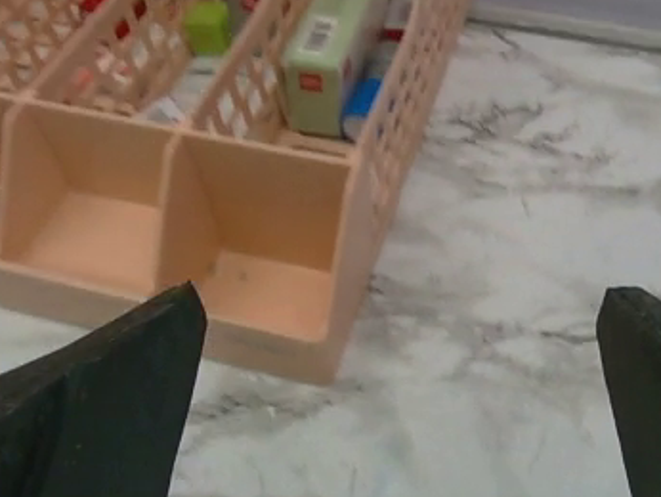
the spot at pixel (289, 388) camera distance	14.2 in
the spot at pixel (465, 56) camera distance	19.4 in
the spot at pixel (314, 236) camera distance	14.6 in
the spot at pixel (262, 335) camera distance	13.2 in
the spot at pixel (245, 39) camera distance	15.0 in
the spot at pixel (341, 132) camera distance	17.2 in
